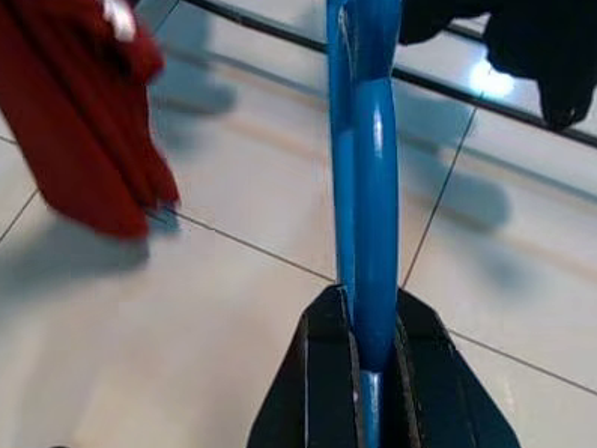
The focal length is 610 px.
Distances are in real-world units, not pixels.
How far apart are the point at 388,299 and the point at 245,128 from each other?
0.910m

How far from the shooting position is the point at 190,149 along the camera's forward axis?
3.118 ft

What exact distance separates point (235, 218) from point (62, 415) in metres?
0.349

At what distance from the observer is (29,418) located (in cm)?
77.9

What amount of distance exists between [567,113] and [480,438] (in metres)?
0.688

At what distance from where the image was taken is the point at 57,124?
60.2 cm

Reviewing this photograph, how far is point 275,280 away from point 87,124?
0.343 m

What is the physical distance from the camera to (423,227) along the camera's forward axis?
882 mm

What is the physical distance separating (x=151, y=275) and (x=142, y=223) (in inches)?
3.52

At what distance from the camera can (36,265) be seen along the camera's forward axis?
86.7 centimetres

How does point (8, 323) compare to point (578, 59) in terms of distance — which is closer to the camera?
point (578, 59)

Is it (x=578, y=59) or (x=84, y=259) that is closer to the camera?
(x=578, y=59)

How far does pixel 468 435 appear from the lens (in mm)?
70

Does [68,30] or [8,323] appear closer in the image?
[68,30]

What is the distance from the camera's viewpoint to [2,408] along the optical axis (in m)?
0.785

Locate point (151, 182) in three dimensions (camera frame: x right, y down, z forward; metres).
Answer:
(-0.191, -0.054, 0.781)

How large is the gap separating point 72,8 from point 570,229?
72.4cm

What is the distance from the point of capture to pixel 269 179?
92.5 cm

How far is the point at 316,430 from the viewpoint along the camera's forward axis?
0.069 m

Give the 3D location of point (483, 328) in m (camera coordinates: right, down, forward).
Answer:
(0.249, 0.140, 0.812)

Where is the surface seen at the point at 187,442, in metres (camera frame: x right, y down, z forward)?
(-0.141, 0.276, 0.766)
